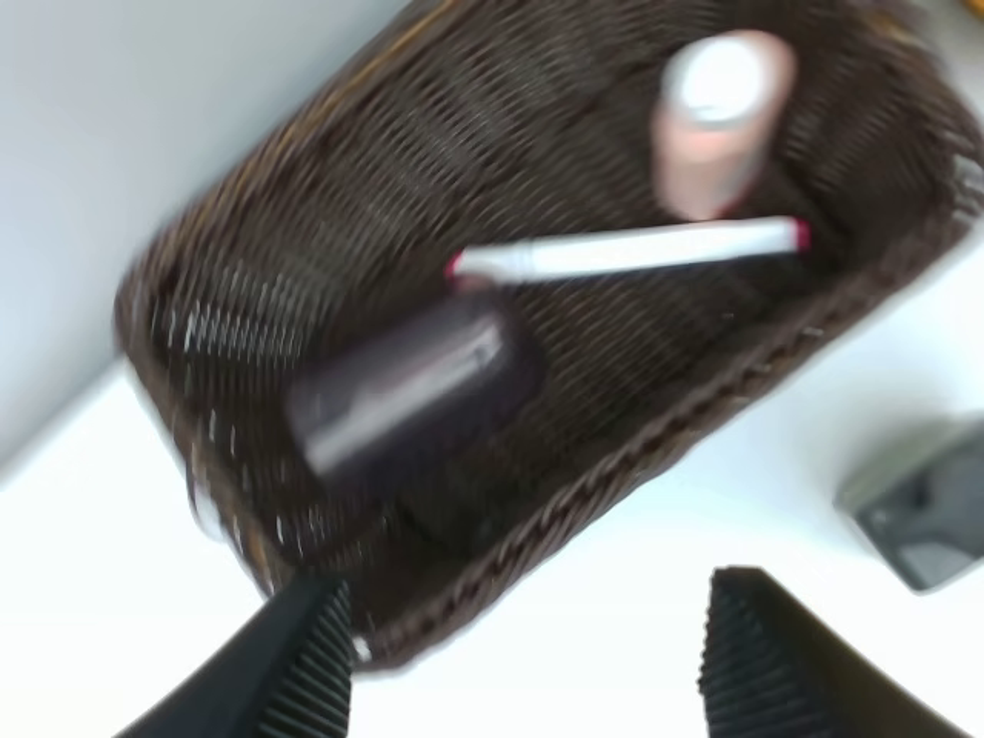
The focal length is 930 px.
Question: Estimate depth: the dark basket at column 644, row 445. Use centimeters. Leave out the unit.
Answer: 32.3

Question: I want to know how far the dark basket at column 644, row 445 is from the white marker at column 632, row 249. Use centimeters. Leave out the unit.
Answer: 10.7

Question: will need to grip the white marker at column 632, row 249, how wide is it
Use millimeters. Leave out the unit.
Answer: 17

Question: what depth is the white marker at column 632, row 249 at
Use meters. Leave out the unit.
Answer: 0.397

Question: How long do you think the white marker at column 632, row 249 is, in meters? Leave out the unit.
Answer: 0.155

